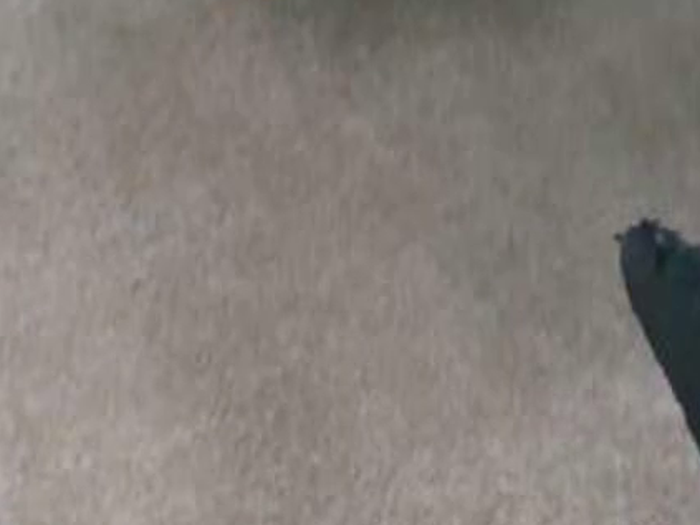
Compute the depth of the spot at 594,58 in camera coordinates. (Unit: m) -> 0.518m, roughly.
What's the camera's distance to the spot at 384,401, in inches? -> 15.8in.
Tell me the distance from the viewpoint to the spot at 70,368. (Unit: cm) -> Depth: 39.7cm.
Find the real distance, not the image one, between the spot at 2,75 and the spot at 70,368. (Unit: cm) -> The distance is about 17.8cm.
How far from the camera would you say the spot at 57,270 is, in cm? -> Estimated at 42.3cm.
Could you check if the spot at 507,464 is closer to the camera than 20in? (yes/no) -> Yes.
